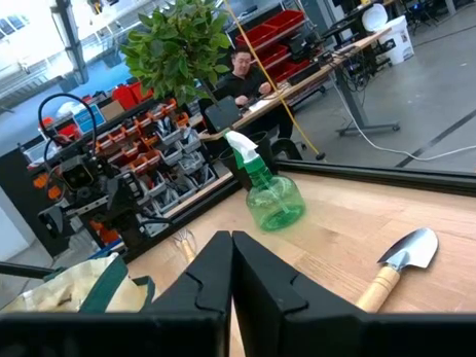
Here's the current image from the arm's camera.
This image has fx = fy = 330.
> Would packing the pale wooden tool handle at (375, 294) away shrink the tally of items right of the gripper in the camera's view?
yes
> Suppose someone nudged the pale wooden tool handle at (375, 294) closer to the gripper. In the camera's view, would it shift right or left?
left
